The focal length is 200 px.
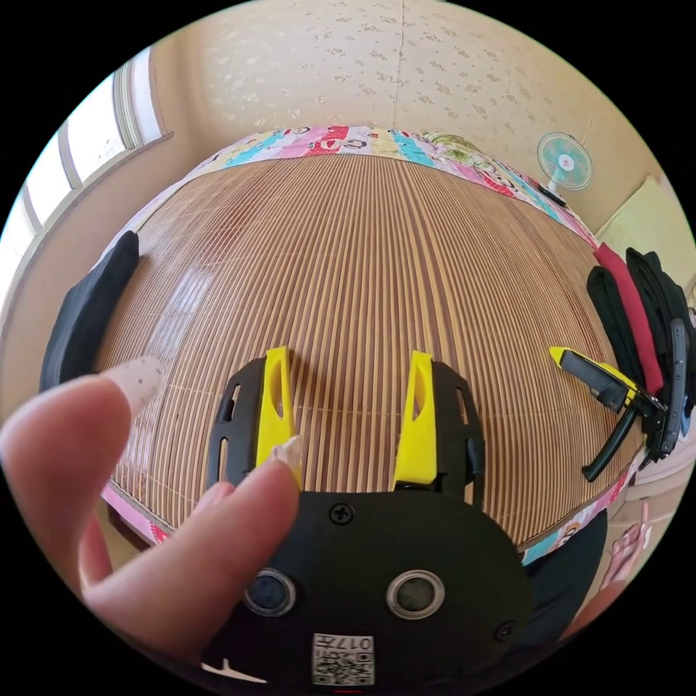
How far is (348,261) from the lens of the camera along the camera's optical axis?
21.2 centimetres

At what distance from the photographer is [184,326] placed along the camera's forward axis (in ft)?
0.562

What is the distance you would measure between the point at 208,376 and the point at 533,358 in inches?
13.02

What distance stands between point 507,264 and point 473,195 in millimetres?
281

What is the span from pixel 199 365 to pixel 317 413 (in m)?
0.118

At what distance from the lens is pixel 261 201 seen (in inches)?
10.98

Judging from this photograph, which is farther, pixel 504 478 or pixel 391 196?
pixel 391 196

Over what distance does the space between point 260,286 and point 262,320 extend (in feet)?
0.143

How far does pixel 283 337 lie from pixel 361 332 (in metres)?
0.068

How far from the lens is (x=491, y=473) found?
0.127m

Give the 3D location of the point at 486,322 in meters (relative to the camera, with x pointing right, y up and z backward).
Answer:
(0.145, 0.034, -0.189)

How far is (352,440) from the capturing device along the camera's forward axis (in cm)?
13.8

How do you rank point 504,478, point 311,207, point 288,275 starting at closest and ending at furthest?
point 504,478
point 288,275
point 311,207

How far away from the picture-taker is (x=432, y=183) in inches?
13.65

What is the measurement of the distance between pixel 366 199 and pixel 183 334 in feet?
1.083

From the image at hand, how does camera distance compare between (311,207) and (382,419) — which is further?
(311,207)

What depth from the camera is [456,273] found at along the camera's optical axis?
8.54 inches

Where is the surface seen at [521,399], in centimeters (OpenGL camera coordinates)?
(16.7, -4.3, -15.5)

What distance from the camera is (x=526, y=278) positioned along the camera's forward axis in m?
0.234

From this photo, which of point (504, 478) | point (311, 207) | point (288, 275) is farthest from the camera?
point (311, 207)

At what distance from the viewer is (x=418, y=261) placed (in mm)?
220

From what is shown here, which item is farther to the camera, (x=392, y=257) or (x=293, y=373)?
(x=392, y=257)

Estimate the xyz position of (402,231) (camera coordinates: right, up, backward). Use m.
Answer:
(0.070, 0.168, -0.244)
